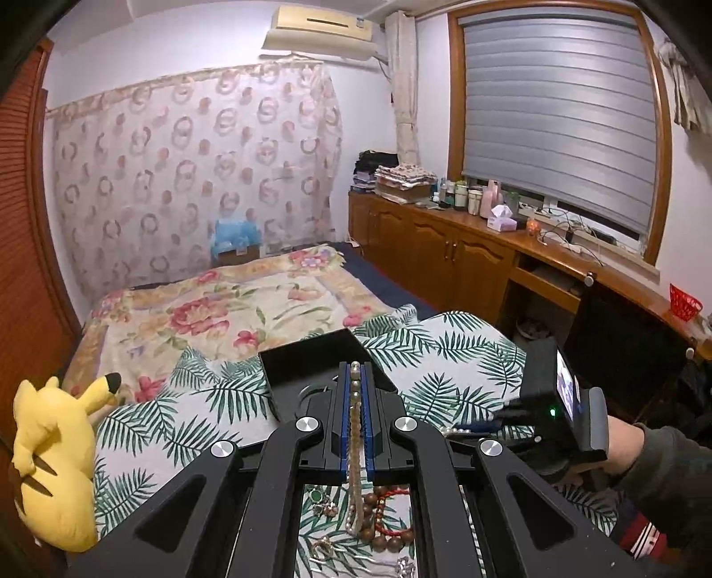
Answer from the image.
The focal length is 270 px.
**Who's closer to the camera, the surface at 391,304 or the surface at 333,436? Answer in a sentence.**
Pretty sure it's the surface at 333,436.

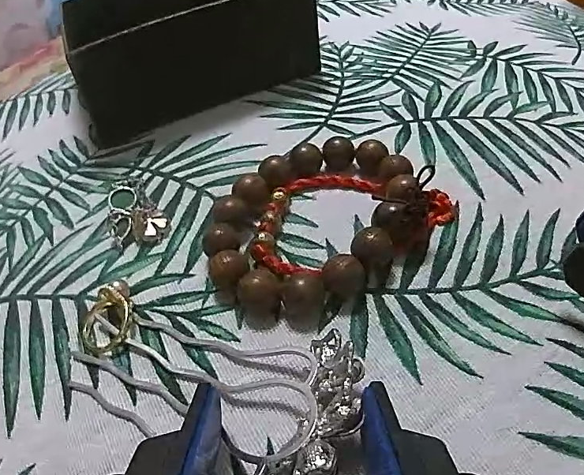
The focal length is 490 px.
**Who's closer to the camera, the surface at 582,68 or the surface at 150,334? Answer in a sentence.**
Pretty sure it's the surface at 150,334.

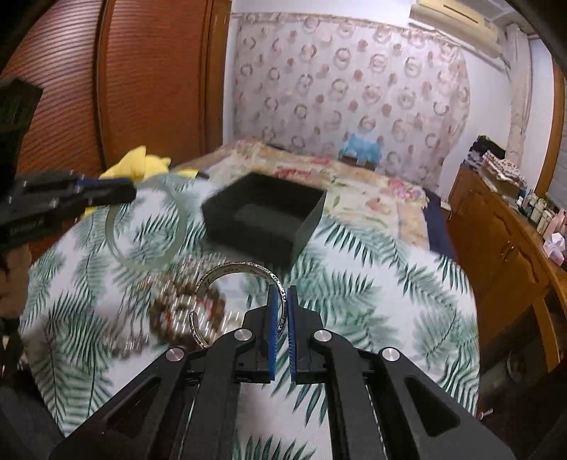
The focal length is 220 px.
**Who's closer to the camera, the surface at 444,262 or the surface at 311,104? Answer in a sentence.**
Pretty sure it's the surface at 444,262.

